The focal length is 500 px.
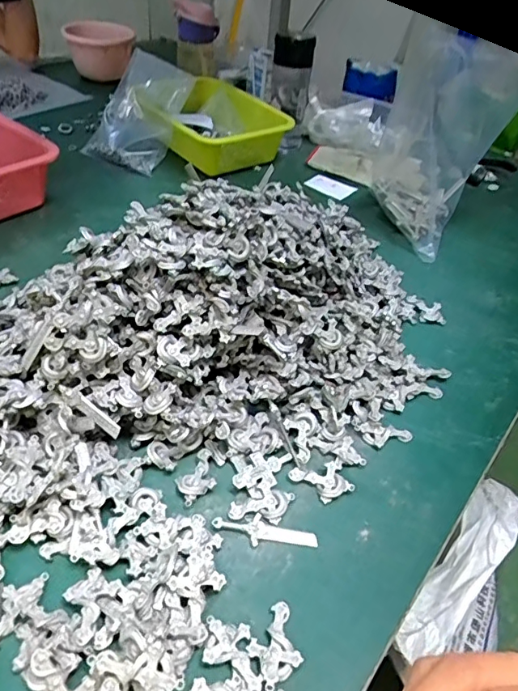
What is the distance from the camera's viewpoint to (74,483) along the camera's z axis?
361mm

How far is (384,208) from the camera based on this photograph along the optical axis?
2.524 feet

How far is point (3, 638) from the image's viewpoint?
0.312m

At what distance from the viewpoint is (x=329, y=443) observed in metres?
0.440

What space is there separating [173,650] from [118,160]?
73.6 cm

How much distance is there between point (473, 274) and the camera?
660mm

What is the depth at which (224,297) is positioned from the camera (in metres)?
0.425

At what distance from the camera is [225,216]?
435mm

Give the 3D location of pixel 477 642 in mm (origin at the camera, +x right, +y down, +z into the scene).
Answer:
(397, 539, 912)

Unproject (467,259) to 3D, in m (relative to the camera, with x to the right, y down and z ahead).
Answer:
(0.294, -0.122, 0.711)

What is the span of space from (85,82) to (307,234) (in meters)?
0.944

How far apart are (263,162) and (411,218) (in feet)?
0.975

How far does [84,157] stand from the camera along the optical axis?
857mm

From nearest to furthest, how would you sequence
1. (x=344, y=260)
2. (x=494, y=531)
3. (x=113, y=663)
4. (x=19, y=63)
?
(x=113, y=663) < (x=344, y=260) < (x=494, y=531) < (x=19, y=63)

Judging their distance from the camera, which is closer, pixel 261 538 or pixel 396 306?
pixel 261 538

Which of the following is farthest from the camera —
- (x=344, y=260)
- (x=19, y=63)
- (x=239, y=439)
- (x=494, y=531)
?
(x=19, y=63)

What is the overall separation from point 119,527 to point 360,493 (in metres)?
0.190

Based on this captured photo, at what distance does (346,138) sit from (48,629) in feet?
3.210

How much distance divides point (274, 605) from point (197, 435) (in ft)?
0.460

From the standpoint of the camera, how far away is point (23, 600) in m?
0.322

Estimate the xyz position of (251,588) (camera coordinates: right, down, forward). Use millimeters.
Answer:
(-5, 169, 351)

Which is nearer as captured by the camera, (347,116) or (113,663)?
(113,663)

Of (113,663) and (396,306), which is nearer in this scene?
(113,663)
